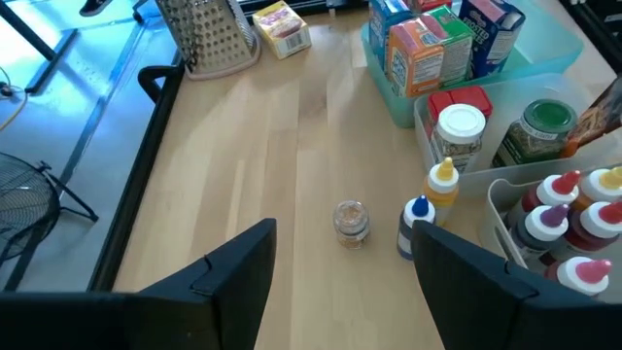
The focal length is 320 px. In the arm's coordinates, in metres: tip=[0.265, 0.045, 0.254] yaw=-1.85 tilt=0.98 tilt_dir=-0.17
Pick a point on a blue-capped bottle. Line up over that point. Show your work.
Blue-capped bottle: pixel (418, 210)
Where the gripper would land: (367, 344)
Gap right in the image ≈ 0.059 m
Gap up in the image ≈ 0.093 m
Image right, in the arm's axes = (cos(yaw), sin(yaw)) = (cos(-1.85), sin(-1.85)) = (-0.276, -0.961)
Image up, in the arm's axes = (-sin(yaw), cos(yaw)) = (0.961, -0.276)
Move = gap right * image right + gap up * image up = 0.059 * (-0.276, -0.961) + 0.093 * (0.961, -0.276) = (0.073, -0.082) m
Target = tip + move = (0.265, 0.045) + (0.073, -0.082) = (0.338, -0.037) m
Length of the move = sqrt(0.073^2 + (-0.082)^2) = 0.110 m
Lined up already (within 0.02 m)? 0.110 >= 0.02, so no
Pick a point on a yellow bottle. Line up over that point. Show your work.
Yellow bottle: pixel (441, 179)
Where the gripper would land: (367, 344)
Gap right in the image ≈ 0.086 m
Gap up in the image ≈ 0.127 m
Image right, in the arm's axes = (cos(yaw), sin(yaw)) = (cos(-1.85), sin(-1.85)) = (-0.276, -0.961)
Image up, in the arm's axes = (-sin(yaw), cos(yaw)) = (0.961, -0.276)
Move = gap right * image right + gap up * image up = 0.086 * (-0.276, -0.961) + 0.127 * (0.961, -0.276) = (0.098, -0.118) m
Target = tip + move = (0.265, 0.045) + (0.098, -0.118) = (0.363, -0.073) m
Length of the move = sqrt(0.098^2 + (-0.118)^2) = 0.153 m
Lined up already (within 0.02 m)? 0.153 >= 0.02, so no
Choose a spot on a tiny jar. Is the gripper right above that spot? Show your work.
Tiny jar: pixel (351, 217)
Where the gripper would land: (367, 344)
Gap right in the image ≈ -0.004 m
Gap up in the image ≈ 0.116 m
Image right, in the arm's axes = (cos(yaw), sin(yaw)) = (cos(-1.85), sin(-1.85)) = (-0.276, -0.961)
Image up, in the arm's axes = (-sin(yaw), cos(yaw)) = (0.961, -0.276)
Move = gap right * image right + gap up * image up = -0.004 * (-0.276, -0.961) + 0.116 * (0.961, -0.276) = (0.113, -0.028) m
Target = tip + move = (0.265, 0.045) + (0.113, -0.028) = (0.378, 0.017) m
Length of the move = sqrt(0.113^2 + (-0.028)^2) = 0.116 m
Lined up (within 0.02 m)? 0.116 >= 0.02, so no
